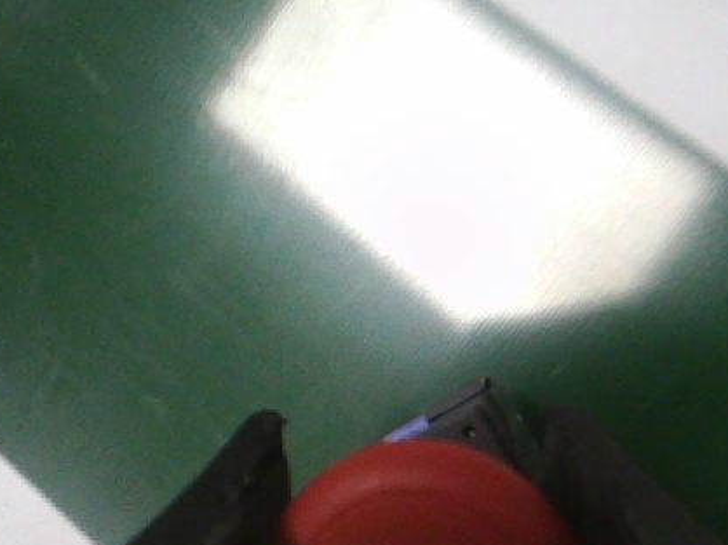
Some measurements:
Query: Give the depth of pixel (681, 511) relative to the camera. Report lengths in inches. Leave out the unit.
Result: 3.4
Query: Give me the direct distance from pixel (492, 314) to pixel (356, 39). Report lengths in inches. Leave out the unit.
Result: 2.8
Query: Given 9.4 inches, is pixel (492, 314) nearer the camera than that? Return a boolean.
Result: true
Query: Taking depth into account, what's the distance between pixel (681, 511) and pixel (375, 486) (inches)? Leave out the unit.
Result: 1.2
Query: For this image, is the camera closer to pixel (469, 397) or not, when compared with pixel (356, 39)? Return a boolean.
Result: true
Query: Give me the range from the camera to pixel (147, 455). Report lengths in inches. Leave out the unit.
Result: 7.9
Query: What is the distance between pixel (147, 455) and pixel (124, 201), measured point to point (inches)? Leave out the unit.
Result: 2.3
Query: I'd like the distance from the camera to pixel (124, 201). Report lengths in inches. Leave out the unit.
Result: 8.2
